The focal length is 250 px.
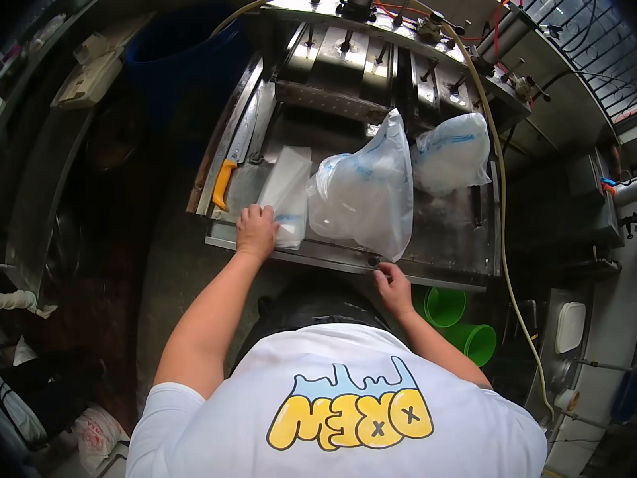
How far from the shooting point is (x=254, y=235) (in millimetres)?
532

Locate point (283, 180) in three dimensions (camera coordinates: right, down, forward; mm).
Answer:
(-90, -150, 620)

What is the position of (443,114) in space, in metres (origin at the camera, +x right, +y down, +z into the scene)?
(0.406, -0.407, 0.649)

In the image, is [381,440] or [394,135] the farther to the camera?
[394,135]

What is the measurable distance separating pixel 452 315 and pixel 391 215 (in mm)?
1138

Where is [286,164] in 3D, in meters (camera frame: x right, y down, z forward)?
(-0.085, -0.199, 0.632)

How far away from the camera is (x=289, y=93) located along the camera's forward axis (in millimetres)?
616

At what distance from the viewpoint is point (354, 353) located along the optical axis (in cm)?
26.4

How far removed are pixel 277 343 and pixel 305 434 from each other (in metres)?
0.168

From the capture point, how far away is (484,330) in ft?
3.862

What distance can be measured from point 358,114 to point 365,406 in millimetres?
706

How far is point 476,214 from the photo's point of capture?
0.742 meters

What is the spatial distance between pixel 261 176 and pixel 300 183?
0.117 meters

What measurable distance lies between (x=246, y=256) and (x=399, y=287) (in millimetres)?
345

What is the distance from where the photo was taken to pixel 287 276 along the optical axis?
136.8cm

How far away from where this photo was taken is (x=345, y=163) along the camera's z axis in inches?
16.09

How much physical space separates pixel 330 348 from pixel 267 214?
366mm

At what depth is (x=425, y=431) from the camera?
148 mm

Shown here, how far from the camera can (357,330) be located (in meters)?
0.317
